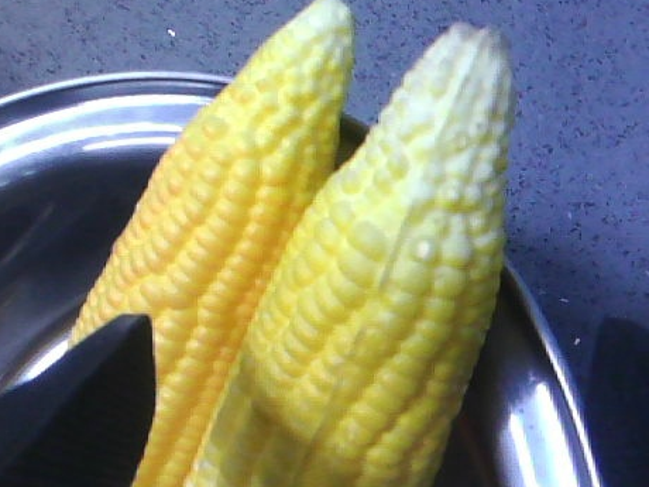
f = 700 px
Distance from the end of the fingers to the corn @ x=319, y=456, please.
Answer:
2.1 centimetres
